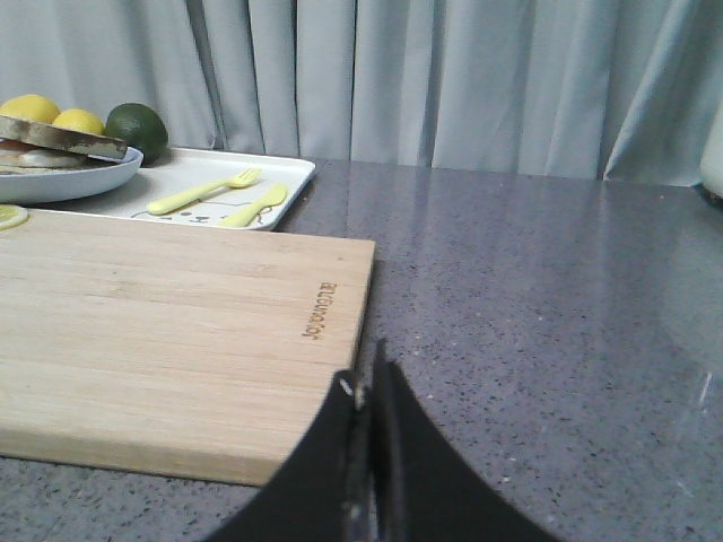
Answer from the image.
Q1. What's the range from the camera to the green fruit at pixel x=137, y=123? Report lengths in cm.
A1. Roughly 63 centimetres from the viewpoint.

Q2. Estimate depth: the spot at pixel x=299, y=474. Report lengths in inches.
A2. Its depth is about 3 inches.

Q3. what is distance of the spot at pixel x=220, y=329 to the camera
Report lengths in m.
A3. 0.29 metres.

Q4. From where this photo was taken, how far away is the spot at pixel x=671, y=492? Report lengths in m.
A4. It's about 0.23 metres away.

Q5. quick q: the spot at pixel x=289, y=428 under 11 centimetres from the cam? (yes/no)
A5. No.

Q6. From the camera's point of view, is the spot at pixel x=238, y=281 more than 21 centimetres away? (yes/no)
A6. Yes.

